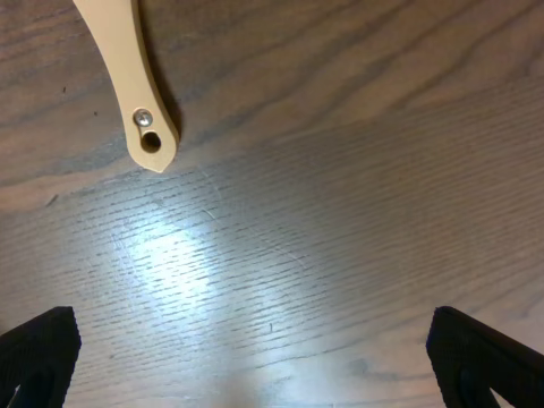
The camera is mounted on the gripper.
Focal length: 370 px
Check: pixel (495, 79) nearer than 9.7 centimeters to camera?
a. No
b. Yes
a
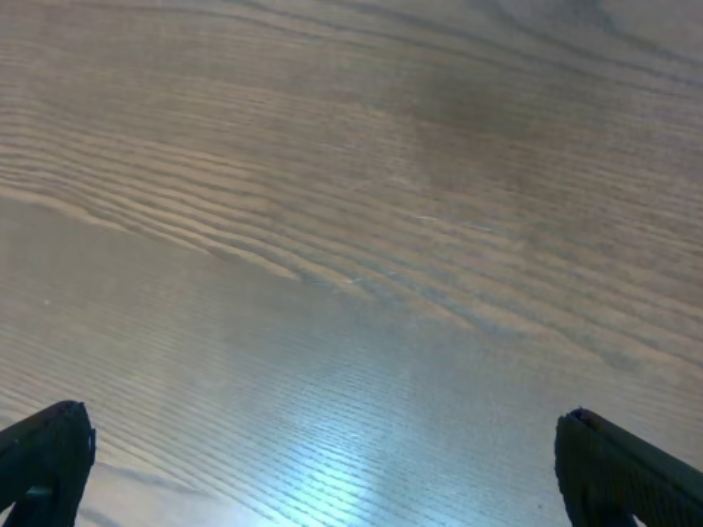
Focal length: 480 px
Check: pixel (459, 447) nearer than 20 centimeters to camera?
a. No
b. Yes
a
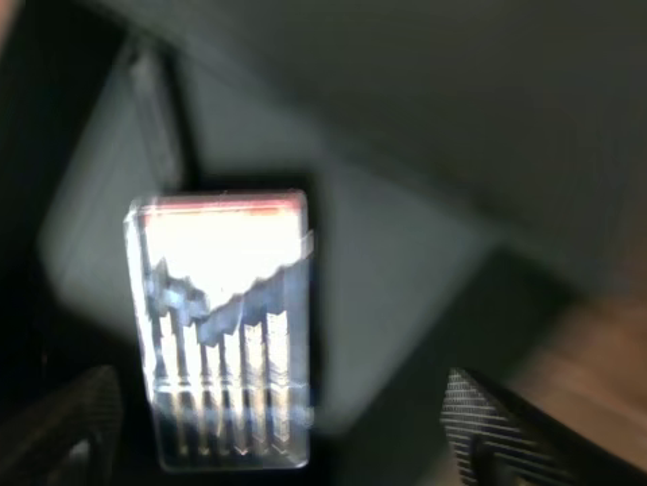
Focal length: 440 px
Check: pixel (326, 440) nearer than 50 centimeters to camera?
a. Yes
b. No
a
